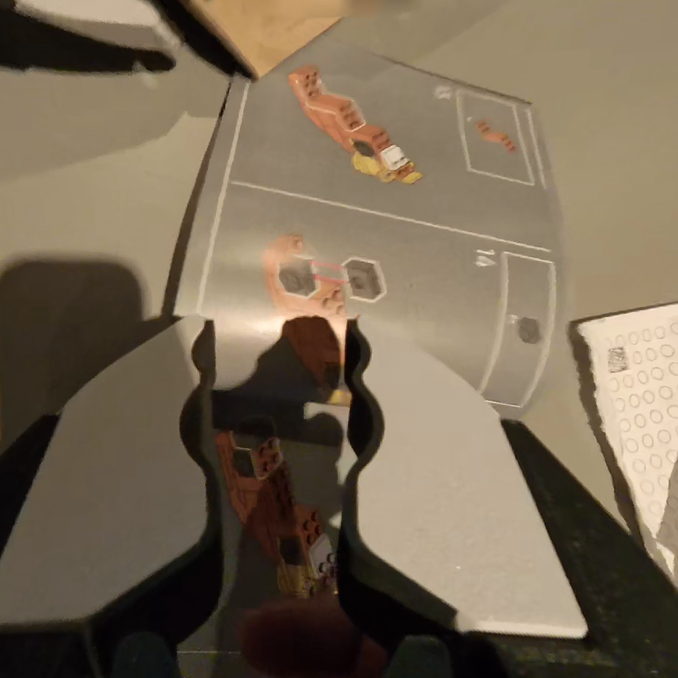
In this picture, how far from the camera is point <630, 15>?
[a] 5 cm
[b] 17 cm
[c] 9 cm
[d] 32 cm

d

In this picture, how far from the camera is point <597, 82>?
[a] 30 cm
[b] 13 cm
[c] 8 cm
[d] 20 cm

a

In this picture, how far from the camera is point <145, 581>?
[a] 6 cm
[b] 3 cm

a

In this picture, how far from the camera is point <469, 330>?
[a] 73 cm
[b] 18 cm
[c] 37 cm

b

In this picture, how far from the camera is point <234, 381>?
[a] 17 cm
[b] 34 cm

a

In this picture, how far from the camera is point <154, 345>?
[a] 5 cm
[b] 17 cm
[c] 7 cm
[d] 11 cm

d

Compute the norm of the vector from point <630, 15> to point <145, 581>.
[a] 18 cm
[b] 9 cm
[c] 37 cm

c

